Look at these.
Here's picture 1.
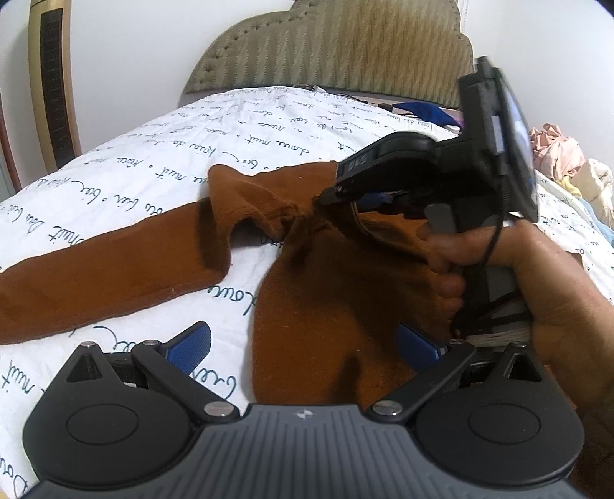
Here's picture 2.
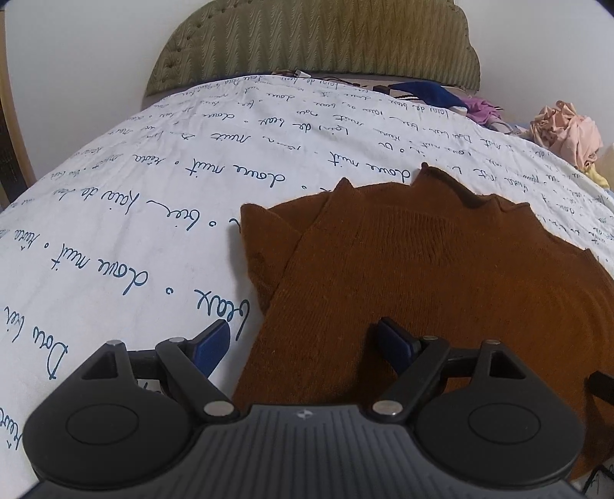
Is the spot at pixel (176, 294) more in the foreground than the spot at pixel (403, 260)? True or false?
True
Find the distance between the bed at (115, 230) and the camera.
18.6 centimeters
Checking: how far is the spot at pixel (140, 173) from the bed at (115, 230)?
7.7 centimeters
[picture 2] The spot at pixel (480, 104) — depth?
82.5 centimeters
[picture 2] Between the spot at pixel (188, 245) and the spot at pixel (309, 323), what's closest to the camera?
The spot at pixel (309, 323)
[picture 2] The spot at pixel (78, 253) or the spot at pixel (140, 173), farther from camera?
The spot at pixel (140, 173)
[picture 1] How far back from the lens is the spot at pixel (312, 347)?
17.6 centimeters
